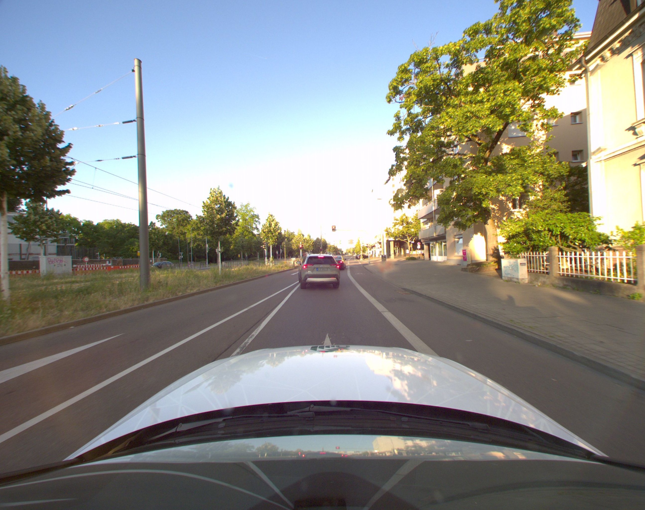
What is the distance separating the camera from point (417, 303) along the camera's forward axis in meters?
7.72

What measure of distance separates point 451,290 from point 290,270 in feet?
60.5

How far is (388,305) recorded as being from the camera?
292 inches

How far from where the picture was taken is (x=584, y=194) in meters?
12.4

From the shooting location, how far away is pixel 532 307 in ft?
19.4

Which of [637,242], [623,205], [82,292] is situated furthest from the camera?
[623,205]

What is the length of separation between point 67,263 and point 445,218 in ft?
116

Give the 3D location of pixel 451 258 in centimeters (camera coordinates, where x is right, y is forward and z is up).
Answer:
(1185, 2302, -47)

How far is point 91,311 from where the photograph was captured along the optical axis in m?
6.28

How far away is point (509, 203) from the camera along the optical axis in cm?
1800

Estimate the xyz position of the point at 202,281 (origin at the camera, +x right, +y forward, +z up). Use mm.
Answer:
(-7157, 13822, -1593)

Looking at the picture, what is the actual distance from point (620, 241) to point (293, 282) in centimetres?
1313

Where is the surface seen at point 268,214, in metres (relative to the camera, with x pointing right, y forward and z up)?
(-6.50, 26.62, 4.22)

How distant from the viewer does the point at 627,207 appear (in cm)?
941

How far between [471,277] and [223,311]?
12.1 metres

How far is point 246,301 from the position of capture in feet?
27.2

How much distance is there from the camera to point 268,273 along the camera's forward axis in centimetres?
1965

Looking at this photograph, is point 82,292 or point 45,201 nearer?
point 45,201

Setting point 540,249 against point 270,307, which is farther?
point 540,249

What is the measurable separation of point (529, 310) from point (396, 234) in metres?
46.4

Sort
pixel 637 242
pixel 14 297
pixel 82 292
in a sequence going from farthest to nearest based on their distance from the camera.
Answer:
pixel 82 292 > pixel 637 242 > pixel 14 297

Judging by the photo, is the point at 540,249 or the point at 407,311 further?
the point at 540,249

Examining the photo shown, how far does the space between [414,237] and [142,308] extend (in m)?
54.5
